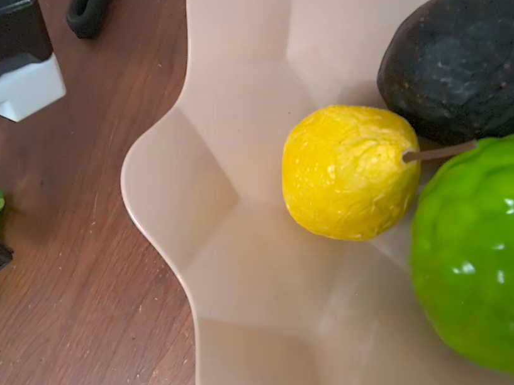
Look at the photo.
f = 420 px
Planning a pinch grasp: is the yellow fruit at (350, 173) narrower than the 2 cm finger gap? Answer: Nope
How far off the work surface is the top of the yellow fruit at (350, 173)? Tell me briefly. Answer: It reaches 6.5 cm.
